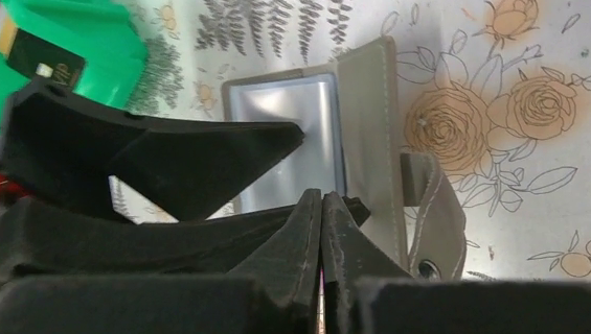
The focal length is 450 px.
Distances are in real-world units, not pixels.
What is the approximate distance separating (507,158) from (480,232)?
3.7 centimetres

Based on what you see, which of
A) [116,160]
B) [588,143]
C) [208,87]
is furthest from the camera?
[208,87]

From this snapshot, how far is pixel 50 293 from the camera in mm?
35

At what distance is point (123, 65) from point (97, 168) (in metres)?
0.094

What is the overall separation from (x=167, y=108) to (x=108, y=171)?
11.2 cm

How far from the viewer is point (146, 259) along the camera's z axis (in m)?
0.134

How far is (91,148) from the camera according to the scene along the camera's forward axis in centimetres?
19.7

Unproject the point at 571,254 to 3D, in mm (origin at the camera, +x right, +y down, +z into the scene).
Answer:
(115, 36, 181)

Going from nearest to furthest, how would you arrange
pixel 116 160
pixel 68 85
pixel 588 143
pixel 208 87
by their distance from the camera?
pixel 588 143 < pixel 116 160 < pixel 208 87 < pixel 68 85

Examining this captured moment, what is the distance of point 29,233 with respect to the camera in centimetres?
11.7

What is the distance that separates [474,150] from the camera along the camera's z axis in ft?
0.645

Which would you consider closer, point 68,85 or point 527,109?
point 527,109

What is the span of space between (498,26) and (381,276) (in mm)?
146

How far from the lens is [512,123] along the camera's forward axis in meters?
0.186

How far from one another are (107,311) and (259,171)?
0.200 meters

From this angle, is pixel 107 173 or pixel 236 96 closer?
pixel 107 173

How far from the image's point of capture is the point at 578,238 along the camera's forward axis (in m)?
0.178

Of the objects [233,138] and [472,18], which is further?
[233,138]

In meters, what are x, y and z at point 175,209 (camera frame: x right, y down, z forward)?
(-0.058, 0.020, 0.227)

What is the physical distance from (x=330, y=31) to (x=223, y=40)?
0.074m

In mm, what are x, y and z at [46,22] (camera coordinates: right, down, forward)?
(-135, -79, 250)

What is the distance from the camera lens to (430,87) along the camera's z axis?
0.667 ft

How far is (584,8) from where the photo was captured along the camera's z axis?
0.534ft
